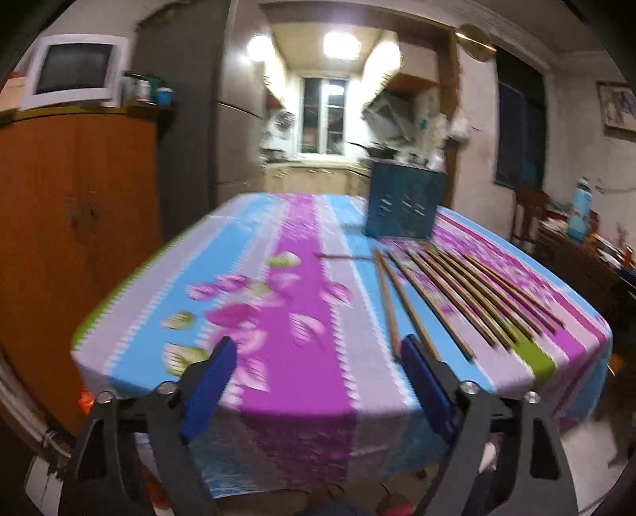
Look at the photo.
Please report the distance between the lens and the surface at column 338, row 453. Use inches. 5.7 in.
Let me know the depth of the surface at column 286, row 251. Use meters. 0.354 m.
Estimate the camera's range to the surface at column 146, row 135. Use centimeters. 64.6 cm.
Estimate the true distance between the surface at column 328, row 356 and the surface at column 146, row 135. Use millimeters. 980 mm.
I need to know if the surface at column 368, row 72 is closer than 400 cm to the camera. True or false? True.
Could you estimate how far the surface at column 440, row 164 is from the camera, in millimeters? 1462 mm.
